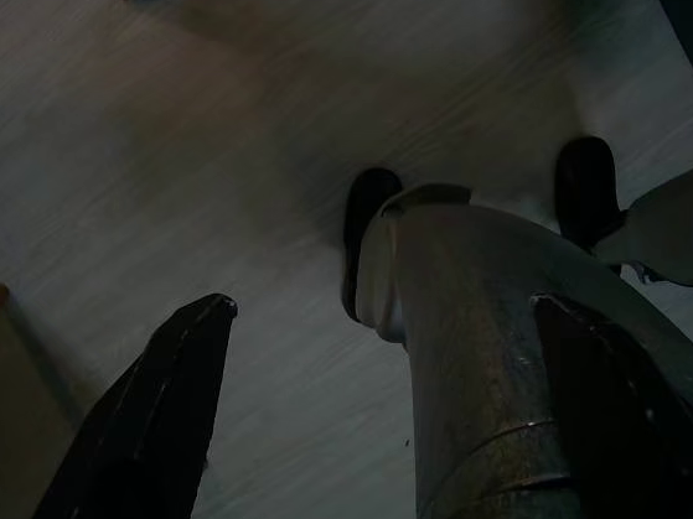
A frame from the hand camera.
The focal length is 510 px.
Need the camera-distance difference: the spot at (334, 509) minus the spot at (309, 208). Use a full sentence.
How much farther the spot at (334, 509) is than the spot at (309, 208) from the camera: 10.4 cm.
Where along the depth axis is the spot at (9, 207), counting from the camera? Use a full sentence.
From the viewpoint of this photo, the spot at (9, 207) is 58.6 cm away.
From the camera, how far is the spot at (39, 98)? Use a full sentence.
From the lens, the spot at (39, 98) is about 55.9 cm away.
